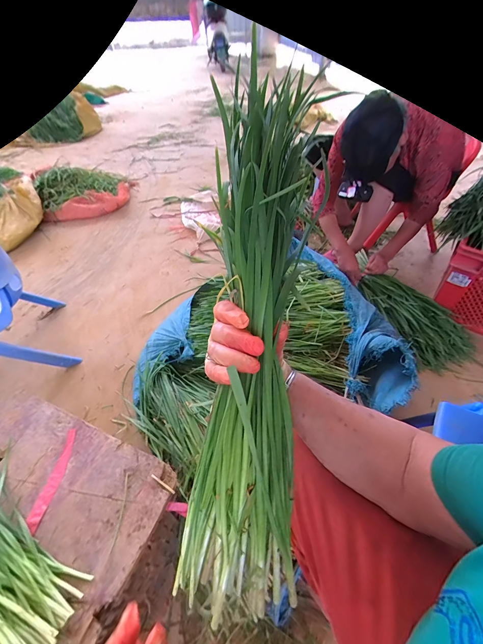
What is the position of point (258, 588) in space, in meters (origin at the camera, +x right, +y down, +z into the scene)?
(0.016, 0.259, 0.283)

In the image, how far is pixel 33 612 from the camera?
0.344 metres

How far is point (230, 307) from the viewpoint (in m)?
0.309

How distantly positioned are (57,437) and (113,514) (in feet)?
0.576

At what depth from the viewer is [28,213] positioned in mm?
1502

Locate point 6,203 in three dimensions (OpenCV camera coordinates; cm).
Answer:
(-122.2, -61.7, 151.7)

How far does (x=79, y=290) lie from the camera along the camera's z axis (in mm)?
1240

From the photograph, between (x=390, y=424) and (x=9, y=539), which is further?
(x=9, y=539)

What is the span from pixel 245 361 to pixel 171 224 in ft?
4.970

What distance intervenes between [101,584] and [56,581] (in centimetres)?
5.7

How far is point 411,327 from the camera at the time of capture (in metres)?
0.989

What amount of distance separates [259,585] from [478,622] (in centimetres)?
17.5

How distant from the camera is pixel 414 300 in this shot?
3.483 feet

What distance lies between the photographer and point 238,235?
1.002ft

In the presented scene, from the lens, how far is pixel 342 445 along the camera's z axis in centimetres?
34.1

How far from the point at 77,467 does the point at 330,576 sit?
1.327 feet

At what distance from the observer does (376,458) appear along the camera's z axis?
326 mm

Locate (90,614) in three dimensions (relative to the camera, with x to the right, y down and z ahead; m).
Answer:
(-0.189, 0.367, 0.366)

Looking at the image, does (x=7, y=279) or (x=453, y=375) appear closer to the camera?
(x=7, y=279)

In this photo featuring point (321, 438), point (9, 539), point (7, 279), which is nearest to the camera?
point (321, 438)

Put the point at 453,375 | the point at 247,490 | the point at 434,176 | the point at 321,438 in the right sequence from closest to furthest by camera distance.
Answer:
the point at 247,490 < the point at 321,438 < the point at 453,375 < the point at 434,176

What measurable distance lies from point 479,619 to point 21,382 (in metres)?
1.149

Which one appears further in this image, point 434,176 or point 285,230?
point 434,176
